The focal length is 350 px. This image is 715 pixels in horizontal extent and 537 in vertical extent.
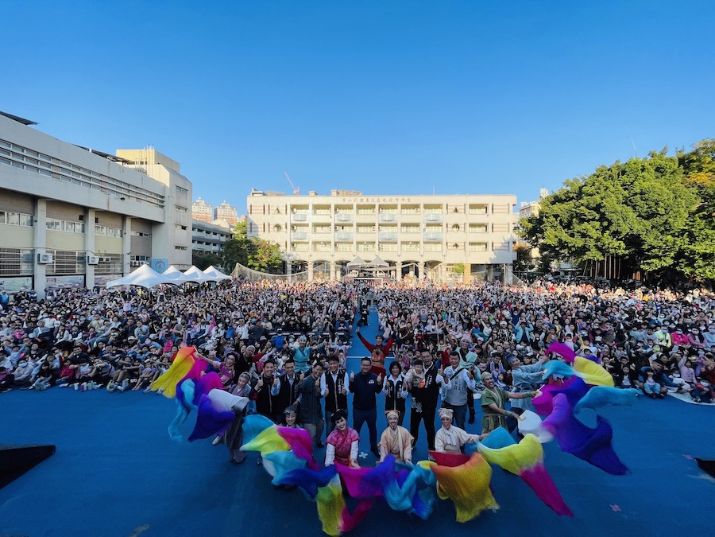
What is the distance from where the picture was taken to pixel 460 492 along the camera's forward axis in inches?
132

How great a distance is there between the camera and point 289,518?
3.56 m

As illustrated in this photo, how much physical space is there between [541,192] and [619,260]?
126 feet

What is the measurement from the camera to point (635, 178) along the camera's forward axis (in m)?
21.8

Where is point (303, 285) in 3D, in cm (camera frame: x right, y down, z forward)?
(-357, 109, 2270)

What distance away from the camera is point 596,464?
11.5ft

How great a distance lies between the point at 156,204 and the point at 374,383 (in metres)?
31.4

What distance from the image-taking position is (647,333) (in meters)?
8.96

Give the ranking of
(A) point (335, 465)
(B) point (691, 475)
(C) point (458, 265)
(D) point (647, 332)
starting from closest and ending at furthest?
1. (A) point (335, 465)
2. (B) point (691, 475)
3. (D) point (647, 332)
4. (C) point (458, 265)

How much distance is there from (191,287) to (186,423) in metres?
18.6

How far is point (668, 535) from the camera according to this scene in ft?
11.0

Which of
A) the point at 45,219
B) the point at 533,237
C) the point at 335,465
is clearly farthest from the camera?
the point at 533,237

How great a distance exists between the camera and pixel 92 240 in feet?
77.5

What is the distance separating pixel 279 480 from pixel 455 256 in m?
38.2

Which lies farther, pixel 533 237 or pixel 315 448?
pixel 533 237

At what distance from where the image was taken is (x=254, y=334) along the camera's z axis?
365 inches

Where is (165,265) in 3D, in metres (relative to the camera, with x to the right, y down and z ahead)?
(-16.33, -0.27, 29.50)

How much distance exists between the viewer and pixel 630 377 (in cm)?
753

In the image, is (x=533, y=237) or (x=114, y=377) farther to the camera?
(x=533, y=237)

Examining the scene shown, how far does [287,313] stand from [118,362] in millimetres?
5164

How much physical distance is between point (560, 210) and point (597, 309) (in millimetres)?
14766

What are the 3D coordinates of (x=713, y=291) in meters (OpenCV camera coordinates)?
(21.24, 1.38, 20.70)

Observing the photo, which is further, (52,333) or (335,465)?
(52,333)
